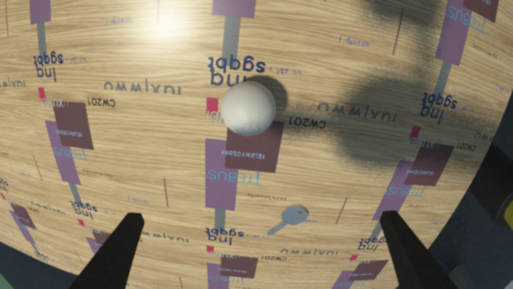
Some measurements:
What is the separation between the fingertips and the key?
A. 10.4cm
B. 27.2cm
C. 43.8cm
D. 16.8cm
Answer: D
Along the gripper's pointing direction, how far is the fingertip plane from the ball?
A. 35.2cm
B. 8.3cm
C. 17.1cm
Answer: B
What's the forward offset of pixel x=292, y=144 from the fingertips along the tool axis?
A. 5.4cm
B. 11.8cm
C. 57.2cm
D. 26.0cm
Answer: B
